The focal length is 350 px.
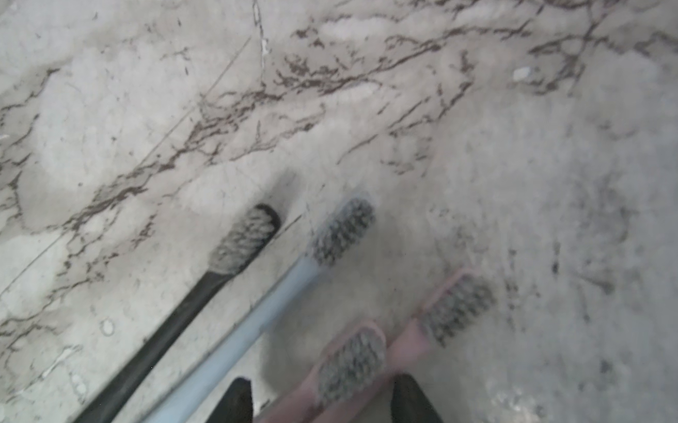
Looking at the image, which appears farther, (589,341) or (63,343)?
(63,343)

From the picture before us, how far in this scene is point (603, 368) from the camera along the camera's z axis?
0.301 ft

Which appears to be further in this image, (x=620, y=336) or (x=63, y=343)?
(x=63, y=343)

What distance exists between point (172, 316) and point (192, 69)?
0.075m

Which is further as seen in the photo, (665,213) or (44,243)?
(44,243)

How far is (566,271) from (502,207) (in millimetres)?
22

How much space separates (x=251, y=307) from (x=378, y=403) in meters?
0.045

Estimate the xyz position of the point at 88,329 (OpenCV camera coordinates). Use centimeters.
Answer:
(-8.6, 3.7, 11.5)

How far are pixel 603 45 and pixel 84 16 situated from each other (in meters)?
0.163

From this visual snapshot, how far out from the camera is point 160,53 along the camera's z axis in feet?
0.367

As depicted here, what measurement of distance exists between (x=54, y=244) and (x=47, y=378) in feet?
0.144

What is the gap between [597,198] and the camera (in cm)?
9.2

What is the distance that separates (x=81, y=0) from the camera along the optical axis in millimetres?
117

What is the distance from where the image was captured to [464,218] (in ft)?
0.318

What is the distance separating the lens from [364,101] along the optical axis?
102 millimetres

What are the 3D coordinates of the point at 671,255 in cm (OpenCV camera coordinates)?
(8.2, 1.0, 9.0)

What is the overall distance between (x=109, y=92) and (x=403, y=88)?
9.9 centimetres

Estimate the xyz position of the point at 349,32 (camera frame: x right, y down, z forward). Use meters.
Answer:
(0.003, -0.050, 0.102)

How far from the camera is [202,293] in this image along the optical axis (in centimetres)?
10.7

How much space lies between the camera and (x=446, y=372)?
3.83 inches

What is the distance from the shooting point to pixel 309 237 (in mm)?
103
